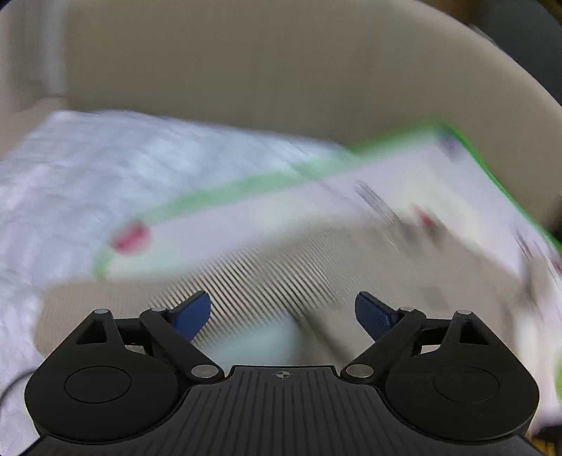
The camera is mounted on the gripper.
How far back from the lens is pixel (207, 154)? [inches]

About 13.5 inches

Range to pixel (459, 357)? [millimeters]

About 54 millimeters

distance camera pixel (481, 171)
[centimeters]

About 39.1 centimeters

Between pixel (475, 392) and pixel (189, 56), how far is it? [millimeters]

About 538 millimeters

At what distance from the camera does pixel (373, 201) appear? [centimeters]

About 33.2 centimeters

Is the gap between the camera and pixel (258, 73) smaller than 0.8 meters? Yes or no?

Yes

